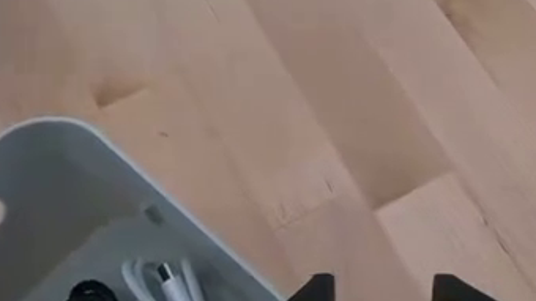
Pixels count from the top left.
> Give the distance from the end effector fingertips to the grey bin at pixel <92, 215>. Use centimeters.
~17.2 centimeters
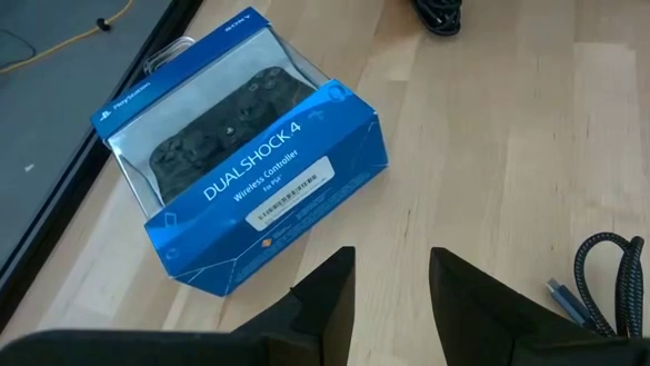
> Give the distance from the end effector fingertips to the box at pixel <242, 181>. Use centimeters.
~16.0 centimeters
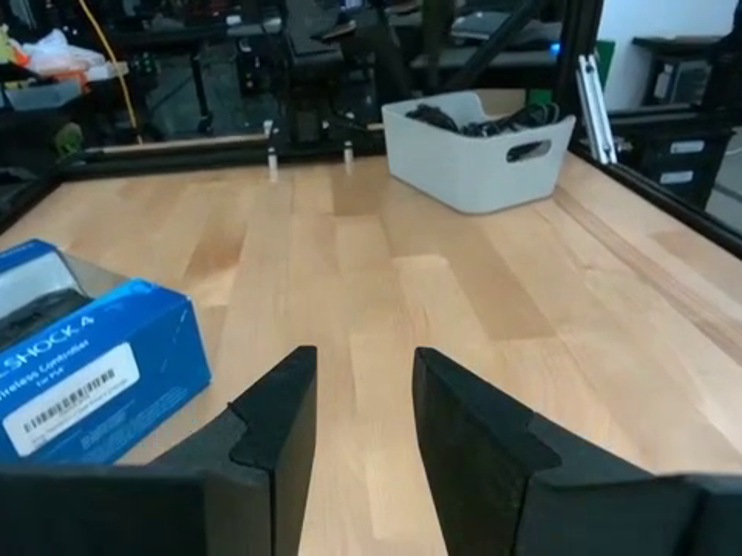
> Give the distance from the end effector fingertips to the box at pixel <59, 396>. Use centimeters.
~19.1 centimeters
